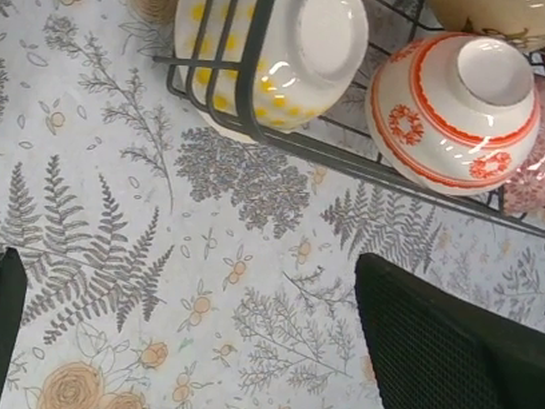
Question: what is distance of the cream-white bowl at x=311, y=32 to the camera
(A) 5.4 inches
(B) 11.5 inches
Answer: B

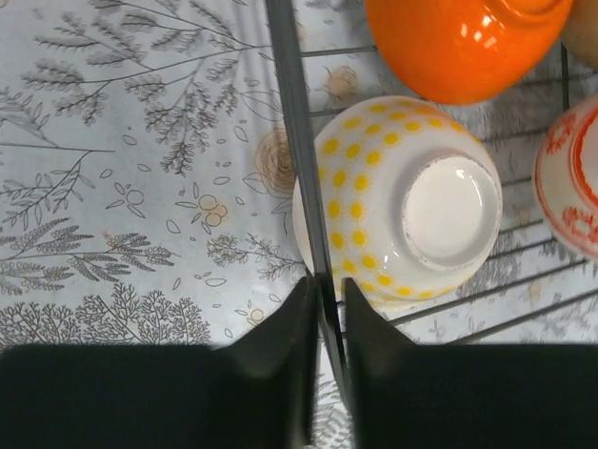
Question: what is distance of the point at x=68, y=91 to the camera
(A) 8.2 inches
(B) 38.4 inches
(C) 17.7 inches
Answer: A

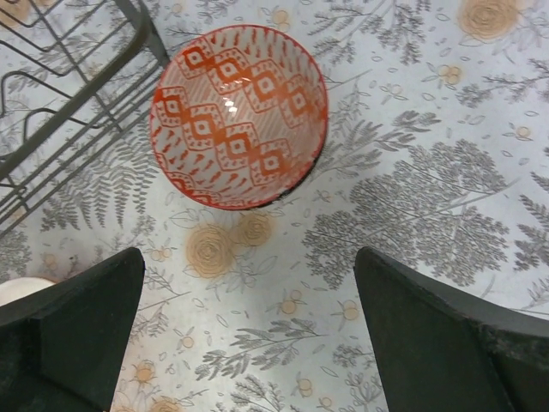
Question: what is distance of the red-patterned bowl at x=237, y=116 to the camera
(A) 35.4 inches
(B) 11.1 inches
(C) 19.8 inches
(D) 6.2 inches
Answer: B

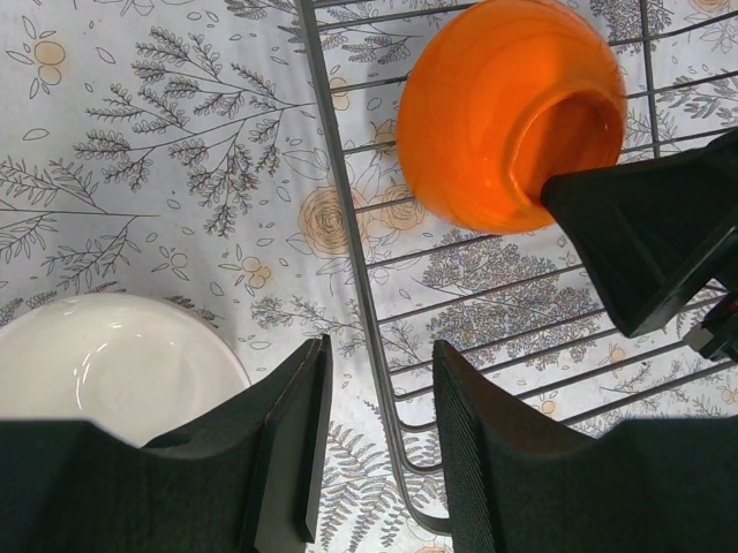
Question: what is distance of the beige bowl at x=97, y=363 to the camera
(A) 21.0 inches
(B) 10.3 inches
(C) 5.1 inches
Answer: B

